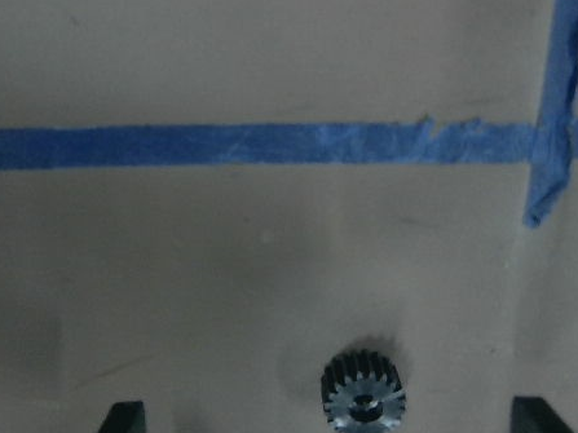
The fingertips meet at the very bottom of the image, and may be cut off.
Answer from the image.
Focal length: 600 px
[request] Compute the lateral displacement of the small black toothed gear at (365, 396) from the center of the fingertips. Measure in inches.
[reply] right: 0.4
